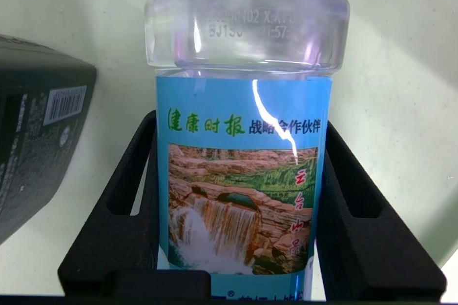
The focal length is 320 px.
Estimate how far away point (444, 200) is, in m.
0.149
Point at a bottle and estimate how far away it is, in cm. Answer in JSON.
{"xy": [247, 10], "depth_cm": 8.1}
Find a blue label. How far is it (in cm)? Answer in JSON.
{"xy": [243, 126], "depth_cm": 8.1}
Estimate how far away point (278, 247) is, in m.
0.087
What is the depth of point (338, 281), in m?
0.082
